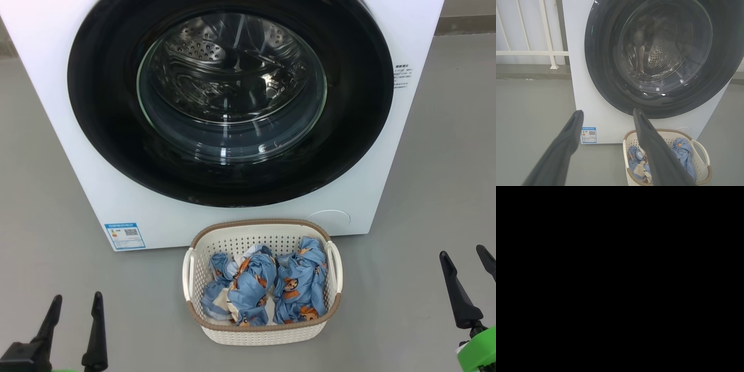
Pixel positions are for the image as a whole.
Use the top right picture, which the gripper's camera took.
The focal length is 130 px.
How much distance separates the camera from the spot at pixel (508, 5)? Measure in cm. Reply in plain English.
In camera coordinates, the spot at pixel (508, 5) has a depth of 81.3 cm.
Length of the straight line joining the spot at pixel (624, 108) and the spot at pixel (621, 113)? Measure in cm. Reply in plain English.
The straight-line distance between the spot at pixel (624, 108) and the spot at pixel (621, 113) is 6.1 cm.
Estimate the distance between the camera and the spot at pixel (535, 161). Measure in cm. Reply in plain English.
The spot at pixel (535, 161) is at a depth of 51.2 cm.
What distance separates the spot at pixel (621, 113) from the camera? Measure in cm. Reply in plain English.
In camera coordinates, the spot at pixel (621, 113) has a depth of 51.7 cm.
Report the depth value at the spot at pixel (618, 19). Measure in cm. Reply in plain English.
Looking through the camera, the spot at pixel (618, 19) is about 33.8 cm away.
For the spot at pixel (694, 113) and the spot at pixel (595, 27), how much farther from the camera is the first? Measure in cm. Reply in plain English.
The additional distance from the camera to the spot at pixel (694, 113), beyond the spot at pixel (595, 27), is 23.9 cm.
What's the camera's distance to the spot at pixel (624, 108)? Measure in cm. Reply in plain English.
The estimated depth of the spot at pixel (624, 108) from the camera is 46.5 cm.
